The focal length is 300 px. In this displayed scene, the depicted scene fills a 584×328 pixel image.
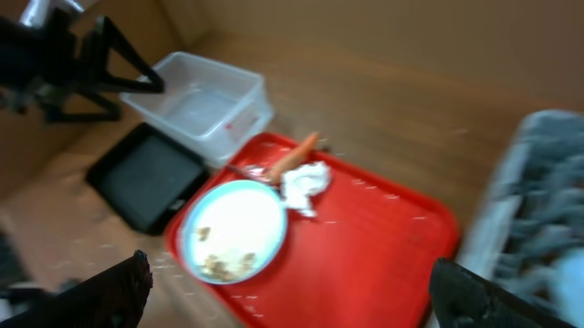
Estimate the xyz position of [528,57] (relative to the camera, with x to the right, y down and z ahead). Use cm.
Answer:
(40.1, -17.6, 49.1)

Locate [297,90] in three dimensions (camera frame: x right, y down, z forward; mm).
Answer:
(20, -169, 693)

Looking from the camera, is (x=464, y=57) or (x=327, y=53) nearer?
(x=464, y=57)

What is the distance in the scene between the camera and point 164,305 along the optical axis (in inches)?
18.28

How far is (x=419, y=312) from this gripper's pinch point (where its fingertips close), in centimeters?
35.1

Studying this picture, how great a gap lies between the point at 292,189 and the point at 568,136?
38.4 cm

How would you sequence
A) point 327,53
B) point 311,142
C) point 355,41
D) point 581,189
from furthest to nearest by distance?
point 327,53 → point 355,41 → point 311,142 → point 581,189

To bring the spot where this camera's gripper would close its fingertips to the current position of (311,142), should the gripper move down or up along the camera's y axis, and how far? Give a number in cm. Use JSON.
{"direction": "up", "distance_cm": 7.2}

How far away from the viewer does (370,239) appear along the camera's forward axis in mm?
444

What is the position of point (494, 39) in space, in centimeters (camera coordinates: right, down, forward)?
(35.1, -21.2, 50.3)

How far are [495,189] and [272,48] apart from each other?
0.66m

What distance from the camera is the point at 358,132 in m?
0.57

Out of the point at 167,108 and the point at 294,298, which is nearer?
the point at 294,298

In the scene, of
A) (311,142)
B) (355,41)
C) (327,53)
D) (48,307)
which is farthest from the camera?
(327,53)

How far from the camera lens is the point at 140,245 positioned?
1.779ft

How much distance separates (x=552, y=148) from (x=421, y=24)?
310mm

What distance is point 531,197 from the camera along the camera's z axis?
40.2 cm

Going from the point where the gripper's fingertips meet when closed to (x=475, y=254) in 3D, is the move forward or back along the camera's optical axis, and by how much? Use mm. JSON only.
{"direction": "forward", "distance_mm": 233}

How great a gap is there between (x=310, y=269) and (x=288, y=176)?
156 millimetres

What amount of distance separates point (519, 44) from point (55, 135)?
104.7 cm

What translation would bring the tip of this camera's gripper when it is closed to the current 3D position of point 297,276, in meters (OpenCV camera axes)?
(0.013, 0.134, 0.343)

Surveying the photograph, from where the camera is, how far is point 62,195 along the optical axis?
2.226 ft

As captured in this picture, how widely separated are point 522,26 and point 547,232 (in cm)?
32.4

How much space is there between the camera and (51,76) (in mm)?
245

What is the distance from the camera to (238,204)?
53.0 cm

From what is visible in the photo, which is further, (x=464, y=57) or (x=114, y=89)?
(x=464, y=57)

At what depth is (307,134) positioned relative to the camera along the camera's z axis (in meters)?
0.60
